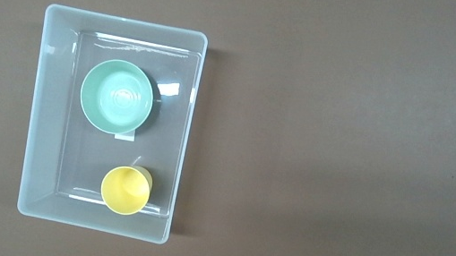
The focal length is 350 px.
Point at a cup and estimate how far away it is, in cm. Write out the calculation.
Pixel: (125, 186)
Opposite edges: (101, 190), (150, 190)
Size in pixels = 150 - 101 = 49 px
Physical size: about 7.9 cm
Distance = focal length * physical size / size in pixels = 350 * 7.9 / 49 = 56.4 cm
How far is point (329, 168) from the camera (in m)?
0.611
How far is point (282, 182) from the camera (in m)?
0.617
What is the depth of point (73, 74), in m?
0.613
